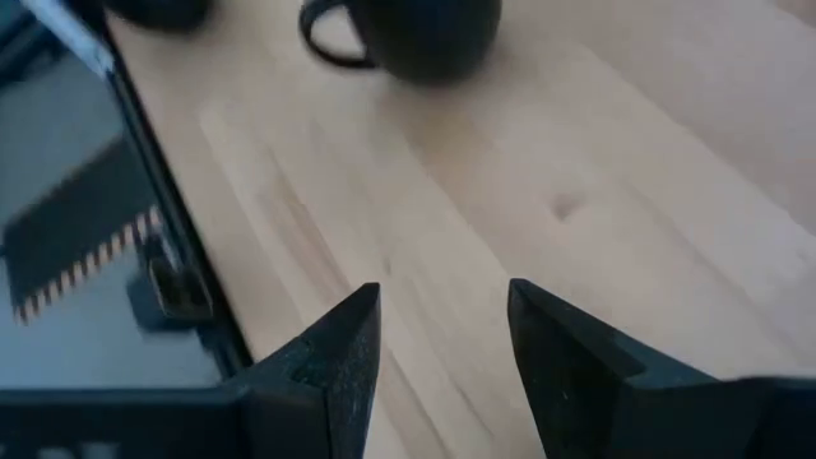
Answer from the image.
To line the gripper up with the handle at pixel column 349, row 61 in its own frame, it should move 59 mm left and 66 mm up.
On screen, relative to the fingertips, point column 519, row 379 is lower.
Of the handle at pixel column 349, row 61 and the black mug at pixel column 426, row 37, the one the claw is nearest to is the black mug.
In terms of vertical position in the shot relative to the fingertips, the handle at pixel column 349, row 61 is further up.
